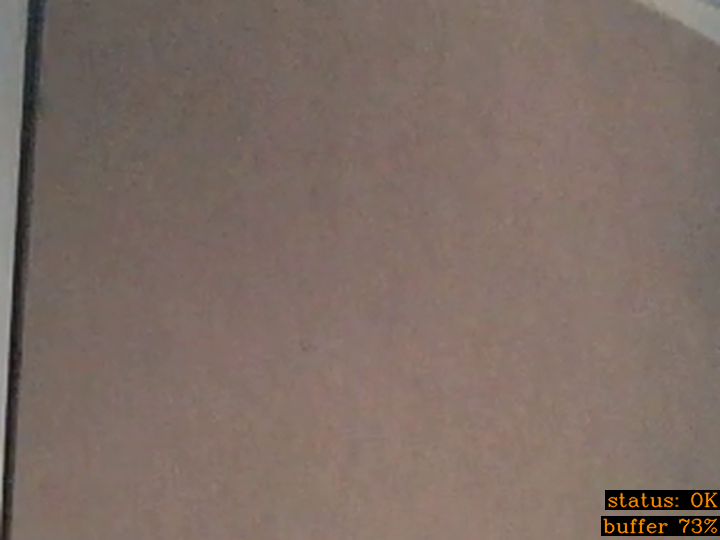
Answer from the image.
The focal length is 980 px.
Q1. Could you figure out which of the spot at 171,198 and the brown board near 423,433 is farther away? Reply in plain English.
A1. The brown board near 423,433 is more distant.

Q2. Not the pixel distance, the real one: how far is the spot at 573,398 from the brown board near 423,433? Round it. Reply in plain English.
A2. Close to 6cm.

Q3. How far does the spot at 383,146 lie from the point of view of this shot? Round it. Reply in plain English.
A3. About 22cm from the camera.

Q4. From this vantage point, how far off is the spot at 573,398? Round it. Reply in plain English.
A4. It's roughly 26cm from the lens.

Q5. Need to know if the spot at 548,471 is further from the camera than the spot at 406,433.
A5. Yes

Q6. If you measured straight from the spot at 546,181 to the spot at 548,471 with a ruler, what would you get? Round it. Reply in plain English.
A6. ~7cm

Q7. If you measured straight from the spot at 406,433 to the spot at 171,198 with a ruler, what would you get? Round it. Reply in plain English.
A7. Straight line: 8cm.

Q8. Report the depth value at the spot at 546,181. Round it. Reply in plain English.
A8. I'd say 26cm.

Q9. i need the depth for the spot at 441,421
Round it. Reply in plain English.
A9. I'd say 23cm.

